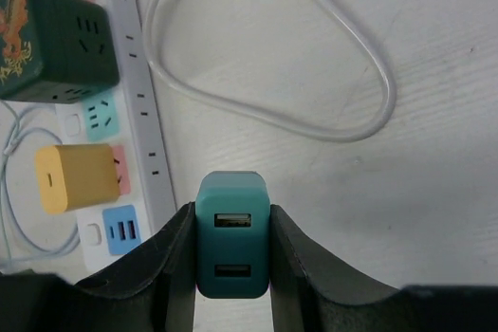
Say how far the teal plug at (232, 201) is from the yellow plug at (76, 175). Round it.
6 in
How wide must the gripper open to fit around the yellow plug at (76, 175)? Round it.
2 in
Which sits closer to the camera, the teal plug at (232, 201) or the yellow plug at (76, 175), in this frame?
The teal plug
